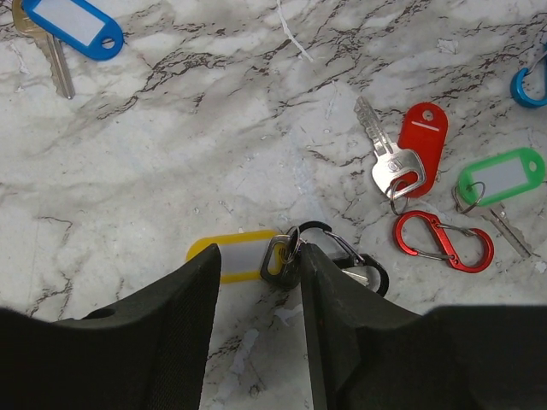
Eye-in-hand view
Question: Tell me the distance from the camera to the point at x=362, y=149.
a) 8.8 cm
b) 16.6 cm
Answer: b) 16.6 cm

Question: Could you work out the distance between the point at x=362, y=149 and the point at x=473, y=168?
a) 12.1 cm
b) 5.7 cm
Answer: b) 5.7 cm

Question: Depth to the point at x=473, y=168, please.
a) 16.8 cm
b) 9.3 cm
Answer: a) 16.8 cm

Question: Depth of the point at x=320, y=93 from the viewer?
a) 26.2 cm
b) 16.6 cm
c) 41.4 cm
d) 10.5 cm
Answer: b) 16.6 cm

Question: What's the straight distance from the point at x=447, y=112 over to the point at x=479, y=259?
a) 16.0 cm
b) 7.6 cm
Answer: b) 7.6 cm

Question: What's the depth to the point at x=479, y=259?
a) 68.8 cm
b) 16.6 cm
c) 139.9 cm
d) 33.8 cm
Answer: b) 16.6 cm

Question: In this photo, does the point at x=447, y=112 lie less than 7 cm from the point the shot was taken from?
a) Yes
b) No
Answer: b) No

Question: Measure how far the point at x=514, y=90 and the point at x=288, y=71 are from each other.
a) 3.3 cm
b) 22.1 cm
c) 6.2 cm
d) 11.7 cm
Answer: d) 11.7 cm

